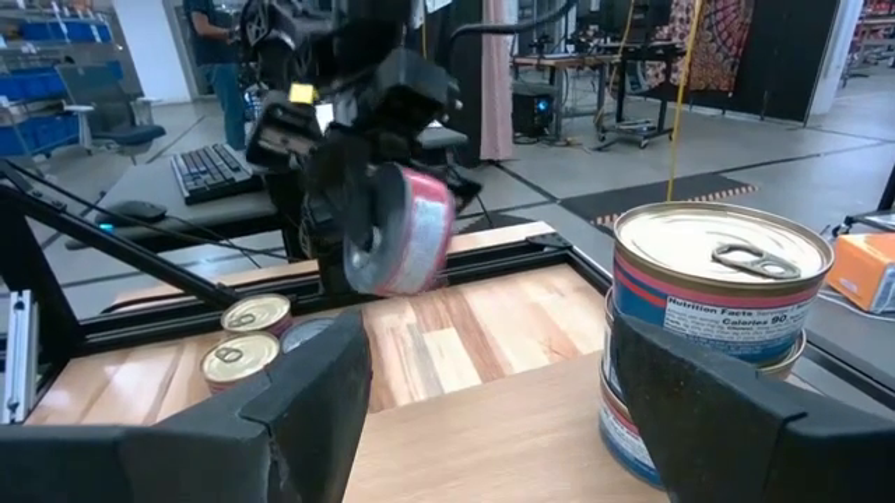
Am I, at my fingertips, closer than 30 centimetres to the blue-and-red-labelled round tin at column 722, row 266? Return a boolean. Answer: True
